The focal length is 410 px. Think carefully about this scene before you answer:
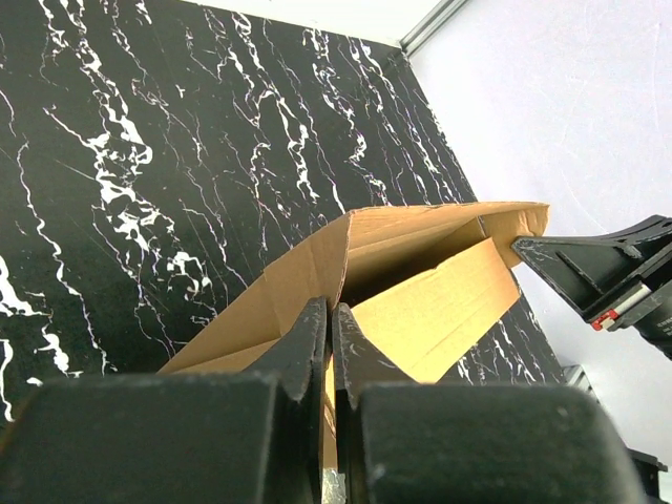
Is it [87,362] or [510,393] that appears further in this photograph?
[87,362]

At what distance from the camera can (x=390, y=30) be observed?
78.8 centimetres

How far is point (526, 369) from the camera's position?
2.168ft

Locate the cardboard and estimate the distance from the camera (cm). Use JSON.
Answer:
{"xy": [420, 305], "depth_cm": 24.0}

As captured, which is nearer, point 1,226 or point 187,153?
point 1,226

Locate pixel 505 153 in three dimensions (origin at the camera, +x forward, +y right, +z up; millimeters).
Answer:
(777, 321, 195)

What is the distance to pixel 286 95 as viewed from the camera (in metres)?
0.542

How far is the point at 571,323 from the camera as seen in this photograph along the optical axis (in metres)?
0.769

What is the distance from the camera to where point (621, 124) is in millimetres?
644

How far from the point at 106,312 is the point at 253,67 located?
1.177 feet

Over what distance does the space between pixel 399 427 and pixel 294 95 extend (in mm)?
572

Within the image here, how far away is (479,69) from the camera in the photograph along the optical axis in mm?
775

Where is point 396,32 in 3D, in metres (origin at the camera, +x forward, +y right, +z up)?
(0.803, 0.116, 0.443)

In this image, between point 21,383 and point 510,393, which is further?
point 21,383

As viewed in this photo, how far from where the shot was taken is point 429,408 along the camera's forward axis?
1.38 inches

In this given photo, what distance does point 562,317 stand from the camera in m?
0.778

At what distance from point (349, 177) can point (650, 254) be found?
0.350 metres

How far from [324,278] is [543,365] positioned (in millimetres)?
676
